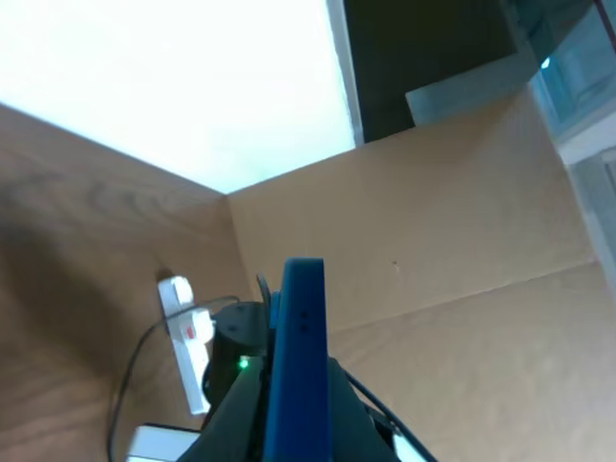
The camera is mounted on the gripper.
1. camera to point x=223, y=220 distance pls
Roughly 101.1 cm
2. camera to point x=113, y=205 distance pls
Roughly 58.3 cm
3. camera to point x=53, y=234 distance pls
Roughly 45.0 cm
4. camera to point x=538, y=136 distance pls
Roughly 91.6 cm
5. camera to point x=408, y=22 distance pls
Roughly 82.0 cm
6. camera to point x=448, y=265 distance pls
Roughly 94.2 cm
